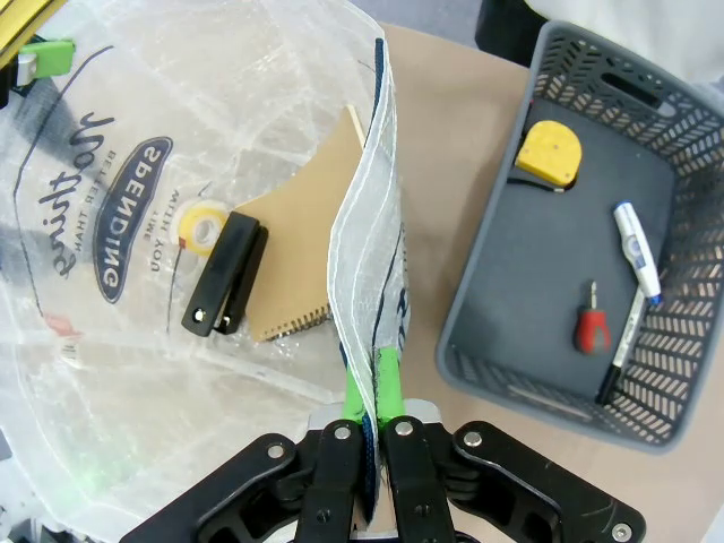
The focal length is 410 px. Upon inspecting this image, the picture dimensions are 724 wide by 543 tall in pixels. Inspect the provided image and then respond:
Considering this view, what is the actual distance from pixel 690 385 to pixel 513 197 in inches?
9.85

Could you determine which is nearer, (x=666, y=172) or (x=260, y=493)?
(x=260, y=493)

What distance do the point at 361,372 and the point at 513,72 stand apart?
425 mm

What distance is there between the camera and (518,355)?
0.38 m

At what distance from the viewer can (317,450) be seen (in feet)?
0.32

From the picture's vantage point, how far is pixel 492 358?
14.99 inches

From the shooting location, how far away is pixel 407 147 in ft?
1.36

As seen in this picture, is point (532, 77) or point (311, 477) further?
point (532, 77)

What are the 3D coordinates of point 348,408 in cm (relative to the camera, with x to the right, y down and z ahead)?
(-0.5, 3.7, 11.3)

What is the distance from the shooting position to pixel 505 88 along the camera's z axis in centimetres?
40.7

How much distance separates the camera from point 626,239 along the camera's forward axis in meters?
0.36

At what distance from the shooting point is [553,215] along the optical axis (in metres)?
0.39

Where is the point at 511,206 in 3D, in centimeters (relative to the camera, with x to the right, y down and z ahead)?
(14.6, -7.4, 39.4)

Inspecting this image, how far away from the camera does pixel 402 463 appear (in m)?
0.09

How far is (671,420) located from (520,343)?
6.55 inches

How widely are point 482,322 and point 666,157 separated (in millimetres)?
287

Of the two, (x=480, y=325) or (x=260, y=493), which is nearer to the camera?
(x=260, y=493)
